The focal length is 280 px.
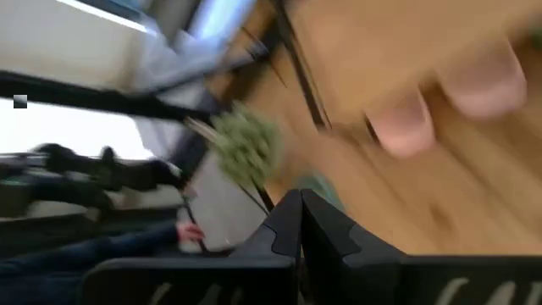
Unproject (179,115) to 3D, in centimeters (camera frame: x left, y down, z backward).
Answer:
(21.0, -8.3, -60.5)

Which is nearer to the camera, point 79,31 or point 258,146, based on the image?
point 258,146

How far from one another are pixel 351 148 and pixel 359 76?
0.173 m

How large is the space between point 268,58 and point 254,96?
0.309 feet

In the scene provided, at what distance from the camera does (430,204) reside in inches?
15.41

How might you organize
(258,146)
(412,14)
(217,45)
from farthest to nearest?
(217,45) > (258,146) > (412,14)

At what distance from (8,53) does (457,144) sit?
11.738 feet

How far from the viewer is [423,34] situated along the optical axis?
0.940ft

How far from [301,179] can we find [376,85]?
27.5cm

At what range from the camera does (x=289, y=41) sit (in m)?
0.413

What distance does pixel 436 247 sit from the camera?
383 millimetres

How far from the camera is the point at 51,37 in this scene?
8.521 ft

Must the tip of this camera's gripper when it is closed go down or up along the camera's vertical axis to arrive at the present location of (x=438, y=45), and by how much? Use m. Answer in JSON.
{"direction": "up", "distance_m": 0.129}

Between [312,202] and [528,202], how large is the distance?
0.370m

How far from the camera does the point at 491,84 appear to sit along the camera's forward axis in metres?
0.329

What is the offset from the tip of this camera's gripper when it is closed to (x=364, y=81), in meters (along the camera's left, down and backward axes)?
(-0.096, -0.104, -0.219)

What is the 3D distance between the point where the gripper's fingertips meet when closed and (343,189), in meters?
0.396

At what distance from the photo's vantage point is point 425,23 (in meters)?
0.285

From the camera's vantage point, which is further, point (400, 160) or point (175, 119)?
point (175, 119)

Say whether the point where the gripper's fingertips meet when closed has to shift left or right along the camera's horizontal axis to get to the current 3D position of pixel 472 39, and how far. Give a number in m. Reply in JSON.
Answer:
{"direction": "right", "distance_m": 0.180}

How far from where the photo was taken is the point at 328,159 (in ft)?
1.681

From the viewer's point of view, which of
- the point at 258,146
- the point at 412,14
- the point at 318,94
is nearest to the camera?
the point at 412,14

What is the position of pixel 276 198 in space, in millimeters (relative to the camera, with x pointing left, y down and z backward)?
(-2, 97, -594)

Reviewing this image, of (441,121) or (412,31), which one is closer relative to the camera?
(412,31)

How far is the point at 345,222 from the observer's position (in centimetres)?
7.6

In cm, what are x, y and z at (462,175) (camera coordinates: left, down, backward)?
(-25.2, 3.0, -36.8)

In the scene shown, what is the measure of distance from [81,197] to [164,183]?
199 millimetres
